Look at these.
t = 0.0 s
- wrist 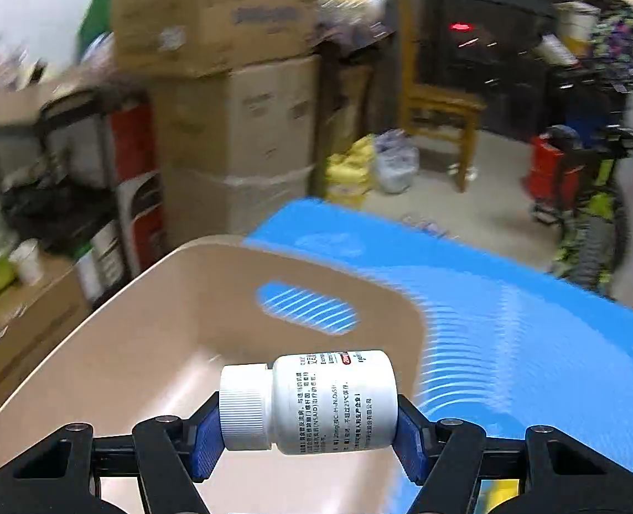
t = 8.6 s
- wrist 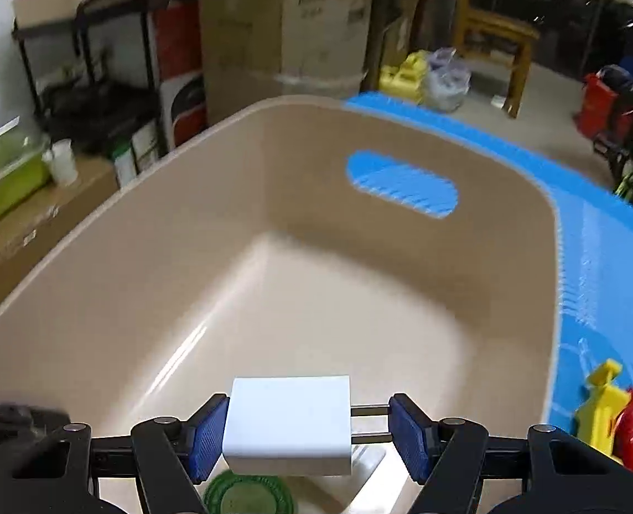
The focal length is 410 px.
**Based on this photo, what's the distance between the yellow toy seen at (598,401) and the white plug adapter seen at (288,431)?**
about 21.6 cm

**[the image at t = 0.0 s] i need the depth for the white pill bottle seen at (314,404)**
about 11.3 cm

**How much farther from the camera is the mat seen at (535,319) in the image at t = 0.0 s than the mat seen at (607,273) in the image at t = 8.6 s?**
10.1 cm

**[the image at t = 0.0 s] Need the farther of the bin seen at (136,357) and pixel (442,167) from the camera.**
pixel (442,167)

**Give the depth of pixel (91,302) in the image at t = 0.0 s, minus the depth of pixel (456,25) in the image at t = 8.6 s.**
-55.4 cm

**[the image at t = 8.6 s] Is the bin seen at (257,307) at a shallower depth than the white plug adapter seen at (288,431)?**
no

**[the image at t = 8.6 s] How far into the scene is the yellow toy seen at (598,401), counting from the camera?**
about 21.0 cm

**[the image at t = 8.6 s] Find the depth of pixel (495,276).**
about 25.5 cm

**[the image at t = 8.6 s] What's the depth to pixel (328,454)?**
about 11.3 cm

